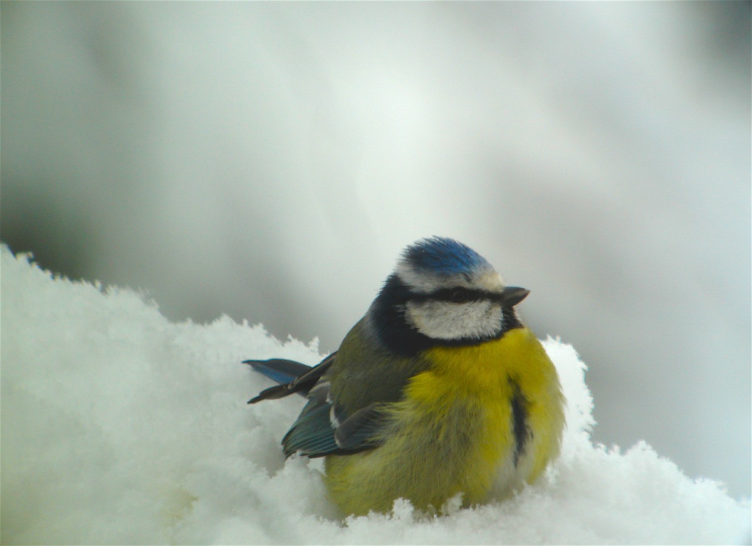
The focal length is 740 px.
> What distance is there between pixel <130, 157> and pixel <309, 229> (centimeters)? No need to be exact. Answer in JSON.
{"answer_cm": 5}
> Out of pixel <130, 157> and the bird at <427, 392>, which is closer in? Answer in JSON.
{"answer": "bird at <427, 392>"}
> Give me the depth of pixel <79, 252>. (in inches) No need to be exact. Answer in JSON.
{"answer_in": 6}
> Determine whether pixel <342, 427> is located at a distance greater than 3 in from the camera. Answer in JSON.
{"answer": true}
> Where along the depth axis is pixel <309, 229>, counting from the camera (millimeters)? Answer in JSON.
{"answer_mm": 195}
